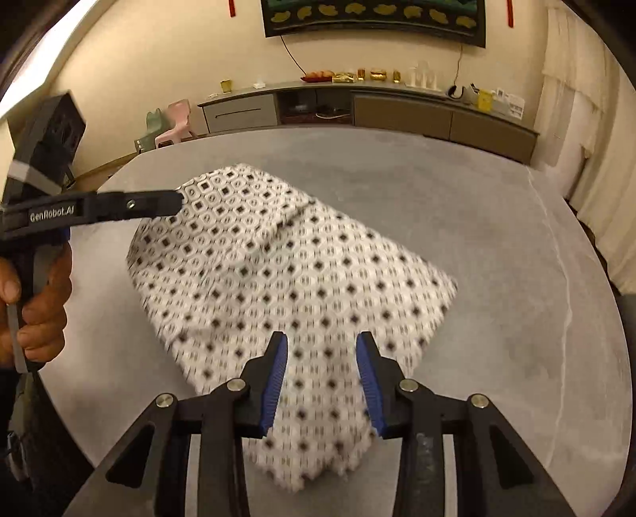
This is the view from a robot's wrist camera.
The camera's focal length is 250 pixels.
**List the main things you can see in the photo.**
Patterned cloth, round table, grippers, hand, sideboard, small chairs, curtains

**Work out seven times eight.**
56

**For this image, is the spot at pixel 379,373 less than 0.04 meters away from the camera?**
No

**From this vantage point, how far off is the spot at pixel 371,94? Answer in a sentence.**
The spot at pixel 371,94 sits about 1.48 meters away.

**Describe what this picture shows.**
A black-and-white patterned cloth lies on a round gray table in front of a gripper's jaws, with a hand holding another gripper device at the left and a long sideboard against the wall behind.

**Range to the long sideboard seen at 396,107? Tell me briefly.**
Close to 1.49 meters.

